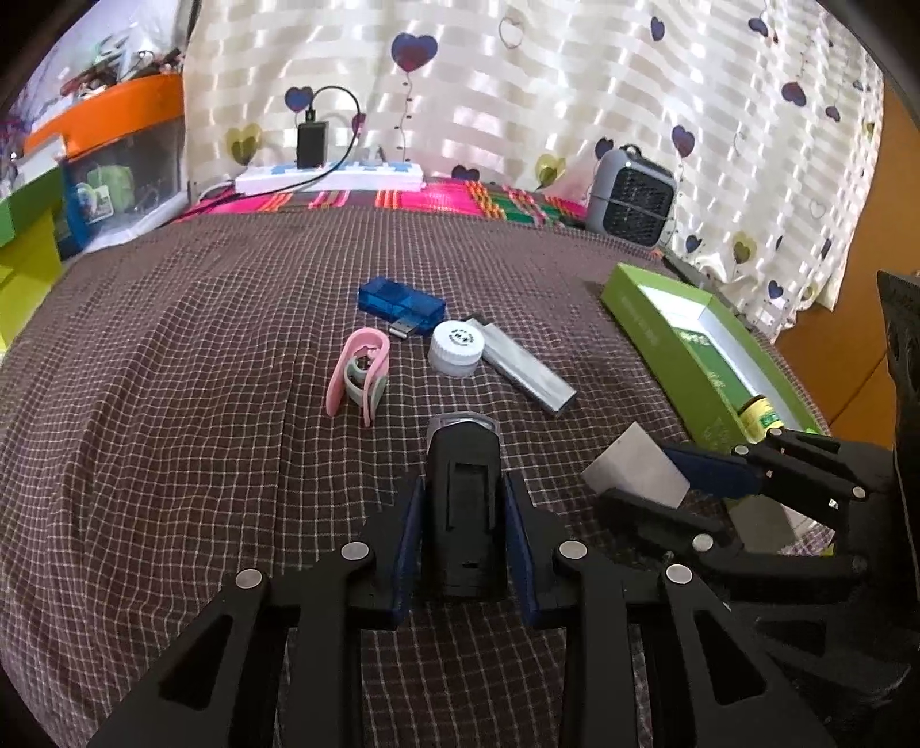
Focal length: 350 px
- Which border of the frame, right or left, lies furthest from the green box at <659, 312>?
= left
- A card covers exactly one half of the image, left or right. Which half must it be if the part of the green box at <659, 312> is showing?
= left
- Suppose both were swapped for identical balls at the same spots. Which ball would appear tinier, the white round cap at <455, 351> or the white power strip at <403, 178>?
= the white power strip
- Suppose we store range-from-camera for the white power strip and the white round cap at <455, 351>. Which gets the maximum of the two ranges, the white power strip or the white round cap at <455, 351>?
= the white power strip
